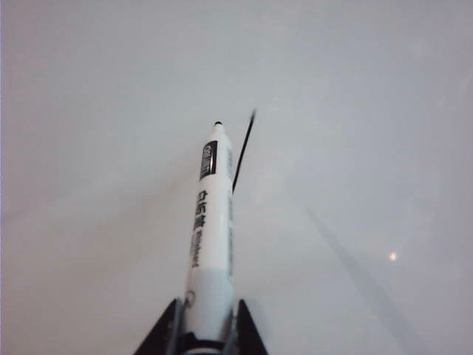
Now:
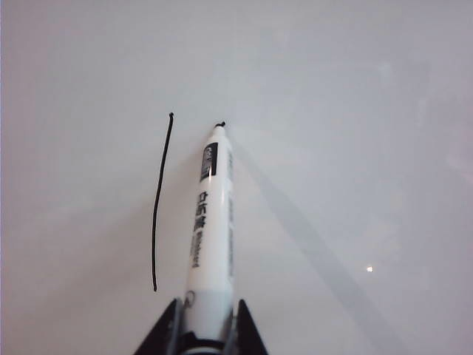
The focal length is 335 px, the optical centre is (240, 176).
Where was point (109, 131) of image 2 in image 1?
[194, 124]
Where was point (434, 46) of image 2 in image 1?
out of view
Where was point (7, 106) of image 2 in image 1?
[96, 98]
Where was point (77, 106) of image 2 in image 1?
[164, 100]
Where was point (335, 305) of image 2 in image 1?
[404, 293]
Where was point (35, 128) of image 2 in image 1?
[123, 119]
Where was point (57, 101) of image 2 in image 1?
[145, 95]
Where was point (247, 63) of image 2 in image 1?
[336, 65]
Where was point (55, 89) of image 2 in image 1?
[144, 84]
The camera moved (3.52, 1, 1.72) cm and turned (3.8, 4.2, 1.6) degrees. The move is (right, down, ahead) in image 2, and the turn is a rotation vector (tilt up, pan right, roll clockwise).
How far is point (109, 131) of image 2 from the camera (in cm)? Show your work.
Same point in image 1: (194, 124)
Lens distortion: small
Without the rotation = (194, 124) rotated by (-3.8, -4.2, -1.6) degrees = (168, 148)
Parallax in x = 168 − 109 = 59 px
Pixels from centre = 168 − 240 = -72 px
Depth = (focal length × move right − pixels from centre × move ahead) / parallax = (335 × 3.52 − (-72) × 1.72) / 59 = (1179.2 − (-123.84)) / 59 = 1303.04 / 59 = 22.1 cm
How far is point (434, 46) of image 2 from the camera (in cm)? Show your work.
Same point in image 1: out of view, so can't triangulate
Estimated depth ≈ 15.5 cm
